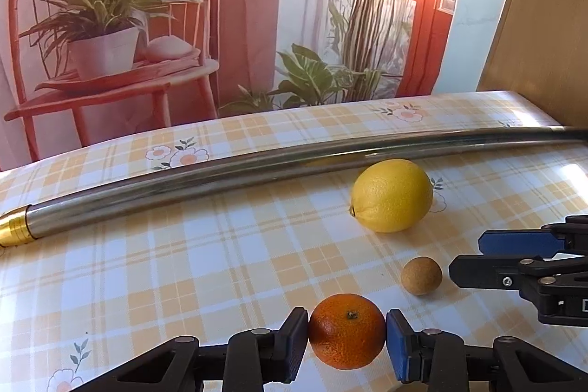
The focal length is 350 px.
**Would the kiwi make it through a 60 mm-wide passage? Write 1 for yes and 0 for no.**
1

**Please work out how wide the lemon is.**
The breadth of the lemon is about 60 mm.

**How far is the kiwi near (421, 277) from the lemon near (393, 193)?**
The 3D distance between the kiwi near (421, 277) and the lemon near (393, 193) comes to 61 mm.

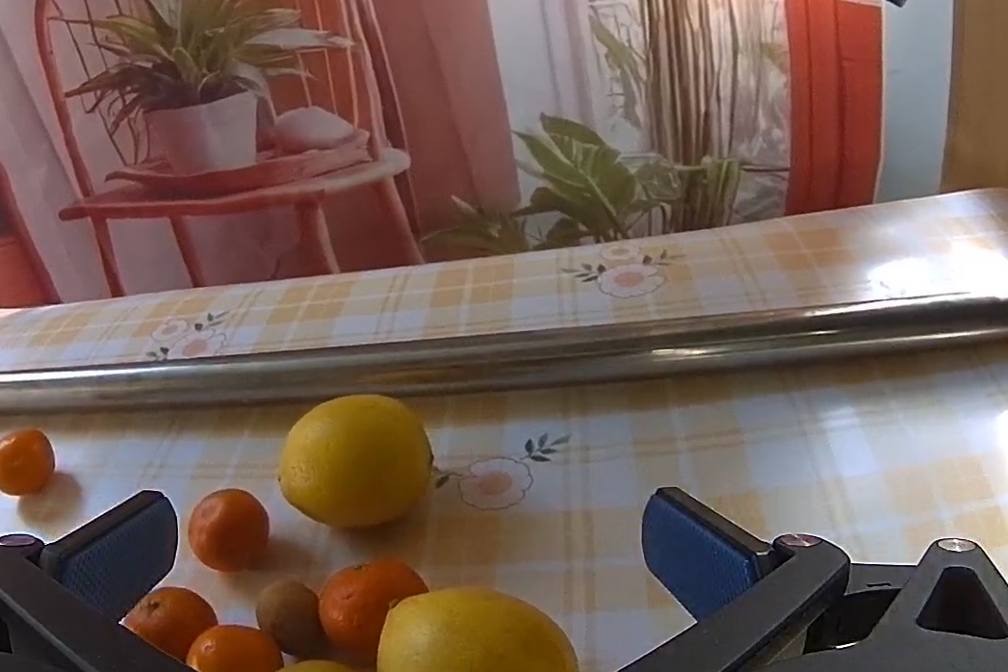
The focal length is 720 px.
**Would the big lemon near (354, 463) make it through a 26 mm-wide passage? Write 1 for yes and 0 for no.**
0

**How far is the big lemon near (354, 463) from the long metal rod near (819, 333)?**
The 3D distance between the big lemon near (354, 463) and the long metal rod near (819, 333) comes to 215 mm.

